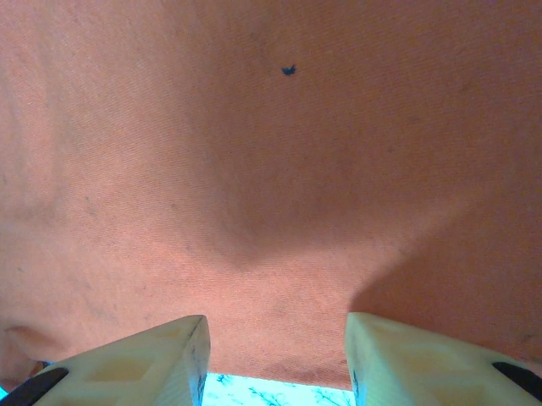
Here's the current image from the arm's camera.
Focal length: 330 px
Question: Quick one: gripper-relative move to the orange cloth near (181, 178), all three components?
Answer: Left by 0.029 metres, up by 0.036 metres, forward by 0.025 metres

